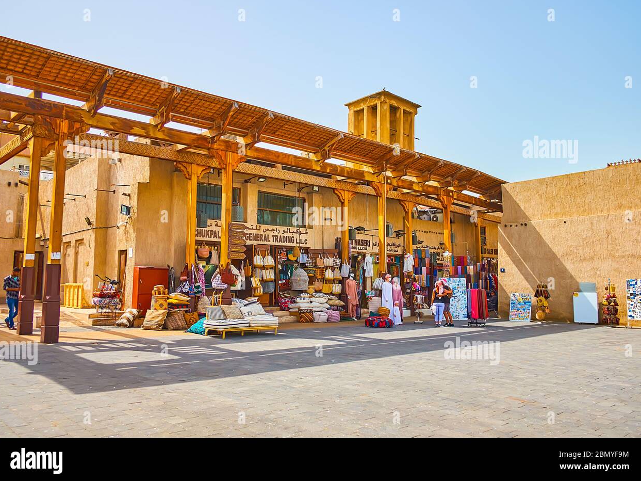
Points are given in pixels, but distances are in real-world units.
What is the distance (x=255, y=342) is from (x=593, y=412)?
7.70 meters

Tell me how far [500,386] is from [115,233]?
47.8 feet

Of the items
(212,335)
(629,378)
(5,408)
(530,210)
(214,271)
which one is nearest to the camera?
(5,408)

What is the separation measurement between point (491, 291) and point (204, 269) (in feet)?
46.6

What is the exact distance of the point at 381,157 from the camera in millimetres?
18647

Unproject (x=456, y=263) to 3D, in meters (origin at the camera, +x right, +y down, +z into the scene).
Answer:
(6.78, 1.14, 23.23)

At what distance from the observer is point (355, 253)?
813 inches

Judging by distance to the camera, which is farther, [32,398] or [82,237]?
[82,237]

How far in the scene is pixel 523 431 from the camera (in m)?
4.31

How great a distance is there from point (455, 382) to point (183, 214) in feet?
38.6

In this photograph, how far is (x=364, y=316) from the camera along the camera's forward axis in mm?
19798

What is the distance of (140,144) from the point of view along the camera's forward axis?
14047 millimetres

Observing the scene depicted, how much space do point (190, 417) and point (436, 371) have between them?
13.8 feet

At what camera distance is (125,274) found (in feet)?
51.5

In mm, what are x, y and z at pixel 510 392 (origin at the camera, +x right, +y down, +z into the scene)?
(2432, 1941, 5964)

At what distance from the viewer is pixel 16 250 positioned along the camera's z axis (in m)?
23.1

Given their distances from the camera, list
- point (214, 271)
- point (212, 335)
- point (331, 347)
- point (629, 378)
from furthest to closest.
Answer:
point (214, 271) > point (212, 335) > point (331, 347) > point (629, 378)

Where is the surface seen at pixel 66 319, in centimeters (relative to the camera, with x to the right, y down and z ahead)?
(-863, 267, 1584)

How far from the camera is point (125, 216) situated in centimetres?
1604

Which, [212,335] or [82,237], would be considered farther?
[82,237]

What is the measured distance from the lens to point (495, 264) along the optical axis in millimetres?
28205

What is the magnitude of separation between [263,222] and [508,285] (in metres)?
10.5
